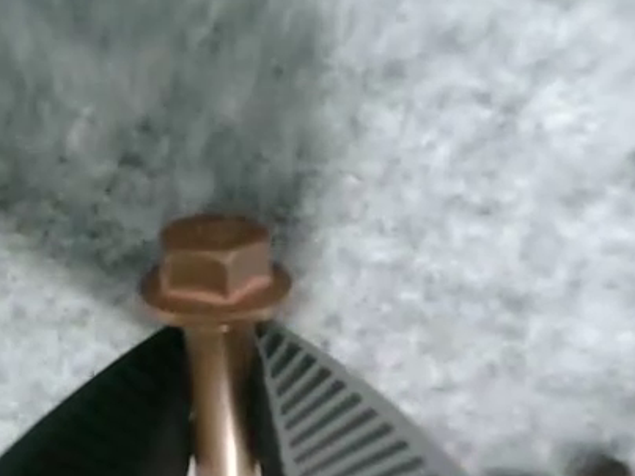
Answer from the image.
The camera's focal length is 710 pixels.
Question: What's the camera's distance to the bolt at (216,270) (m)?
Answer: ~0.097 m.

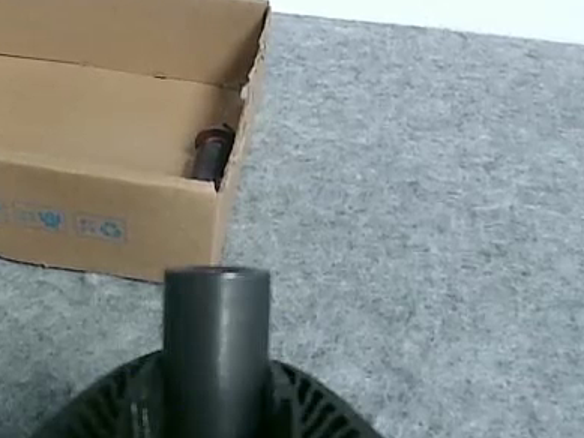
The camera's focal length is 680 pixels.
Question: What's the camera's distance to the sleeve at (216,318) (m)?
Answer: ~0.114 m.

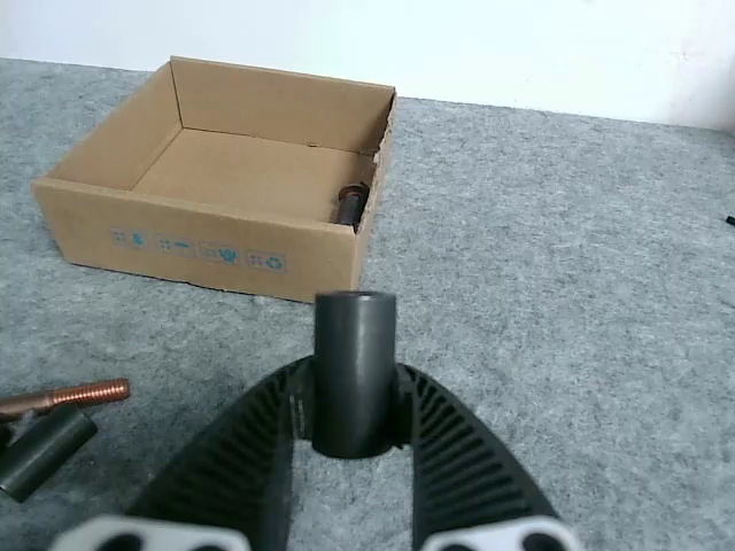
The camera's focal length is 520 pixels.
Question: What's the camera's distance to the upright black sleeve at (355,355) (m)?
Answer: ~0.117 m.

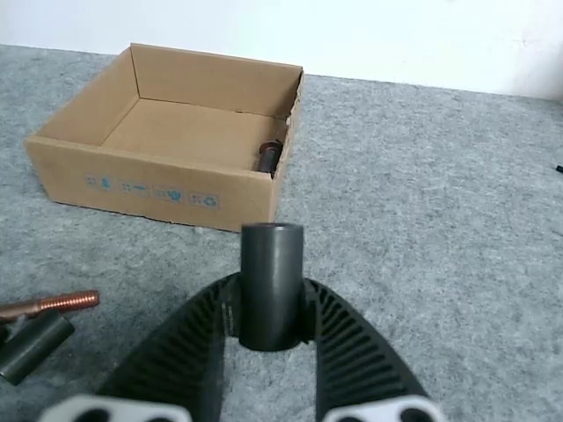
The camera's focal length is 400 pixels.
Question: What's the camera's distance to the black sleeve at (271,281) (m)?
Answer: ~0.115 m.

